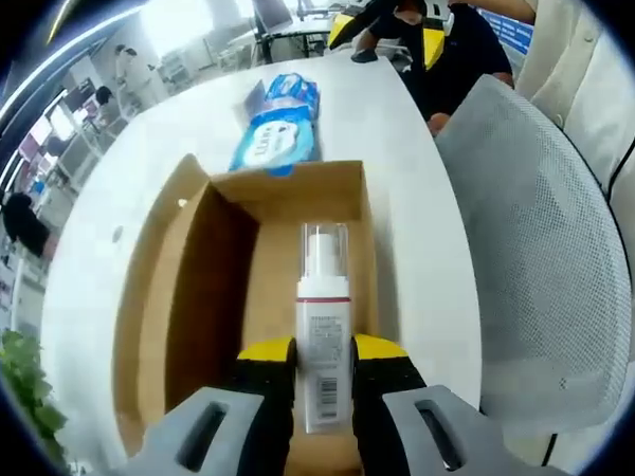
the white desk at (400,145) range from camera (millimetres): 316
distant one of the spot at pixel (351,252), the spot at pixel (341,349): spot at pixel (351,252)
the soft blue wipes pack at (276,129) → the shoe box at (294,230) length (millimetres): 170
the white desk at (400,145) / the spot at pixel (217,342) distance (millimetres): 364
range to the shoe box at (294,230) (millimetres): 264
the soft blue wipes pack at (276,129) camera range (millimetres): 314
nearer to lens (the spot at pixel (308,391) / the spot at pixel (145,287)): spot at pixel (308,391)
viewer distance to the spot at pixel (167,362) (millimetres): 125
